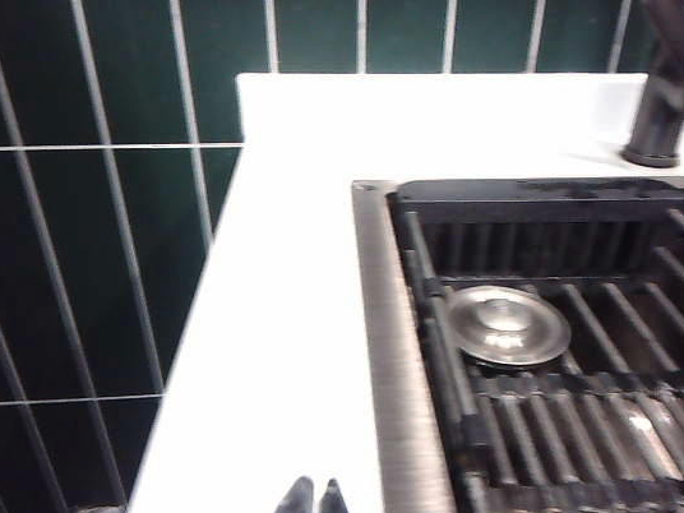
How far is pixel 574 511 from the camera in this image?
0.887 feet

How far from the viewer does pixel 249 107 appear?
529 millimetres

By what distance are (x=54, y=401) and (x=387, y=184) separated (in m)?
0.493

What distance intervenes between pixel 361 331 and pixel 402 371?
3.5cm

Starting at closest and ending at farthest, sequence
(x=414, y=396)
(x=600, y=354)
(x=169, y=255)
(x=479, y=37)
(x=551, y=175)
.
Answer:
(x=414, y=396) < (x=600, y=354) < (x=551, y=175) < (x=479, y=37) < (x=169, y=255)

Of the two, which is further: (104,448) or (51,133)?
(104,448)

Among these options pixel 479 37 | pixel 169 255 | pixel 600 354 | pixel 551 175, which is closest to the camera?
pixel 600 354

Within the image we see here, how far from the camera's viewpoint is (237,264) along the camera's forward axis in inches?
13.50

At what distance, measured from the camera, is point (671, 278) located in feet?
1.367

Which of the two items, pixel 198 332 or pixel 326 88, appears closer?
pixel 198 332

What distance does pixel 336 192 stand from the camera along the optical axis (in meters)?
0.435

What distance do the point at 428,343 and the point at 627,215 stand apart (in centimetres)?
20.6

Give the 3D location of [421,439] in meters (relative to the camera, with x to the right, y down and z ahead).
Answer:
(0.031, 0.071, 0.223)

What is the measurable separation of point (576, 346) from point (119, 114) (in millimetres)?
431

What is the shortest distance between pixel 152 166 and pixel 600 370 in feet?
1.393

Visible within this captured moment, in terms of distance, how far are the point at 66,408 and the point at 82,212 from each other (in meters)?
0.257

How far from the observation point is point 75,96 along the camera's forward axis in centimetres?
52.6

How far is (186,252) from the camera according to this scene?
1.971 ft

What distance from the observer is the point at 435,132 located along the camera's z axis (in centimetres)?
54.2

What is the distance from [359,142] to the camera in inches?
21.04

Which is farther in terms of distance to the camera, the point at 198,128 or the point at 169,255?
the point at 169,255

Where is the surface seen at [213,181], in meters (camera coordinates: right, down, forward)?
(-0.123, -0.072, 0.567)

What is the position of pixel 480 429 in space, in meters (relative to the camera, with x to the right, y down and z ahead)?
(0.056, 0.070, 0.231)
